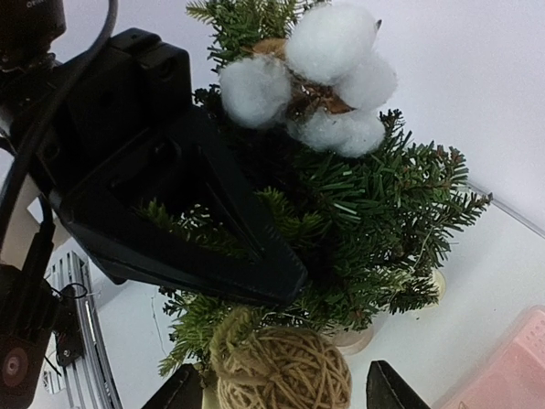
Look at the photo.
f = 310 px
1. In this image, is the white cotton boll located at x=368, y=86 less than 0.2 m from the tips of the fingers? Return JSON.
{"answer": true}
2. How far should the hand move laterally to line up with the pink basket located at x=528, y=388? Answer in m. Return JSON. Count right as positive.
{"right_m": 0.307}
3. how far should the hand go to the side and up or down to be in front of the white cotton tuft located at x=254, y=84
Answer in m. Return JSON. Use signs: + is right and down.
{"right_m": -0.011, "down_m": -0.085}
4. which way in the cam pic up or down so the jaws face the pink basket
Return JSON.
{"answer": "down"}
